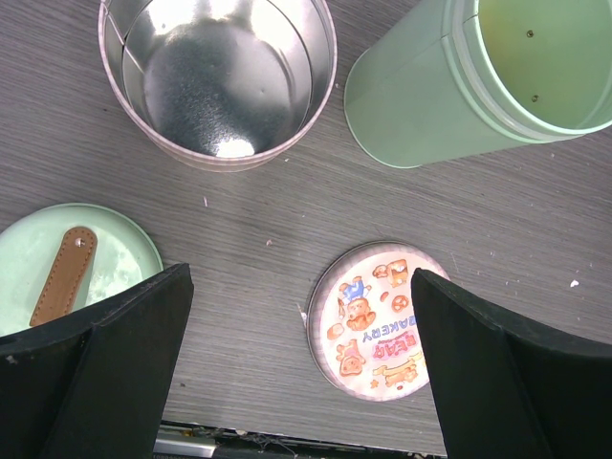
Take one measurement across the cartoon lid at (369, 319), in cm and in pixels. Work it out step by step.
Real size ~ 12.8 cm
Endpoints: (355, 396), (384, 242)
Size in pixels = sqrt((384 - 355)**2 + (396 - 242)**2) = 157 px
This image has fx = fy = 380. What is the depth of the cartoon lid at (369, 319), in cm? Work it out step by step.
Distance = focal length * real size / size in pixels = 380 * 12.8 / 157 = 31.0 cm
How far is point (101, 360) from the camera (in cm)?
8.3
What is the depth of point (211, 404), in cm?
29.0
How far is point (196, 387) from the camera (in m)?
0.286
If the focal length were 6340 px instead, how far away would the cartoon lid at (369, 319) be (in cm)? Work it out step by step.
Distance = focal length * real size / size in pixels = 6340 * 12.8 / 157 = 516.9 cm
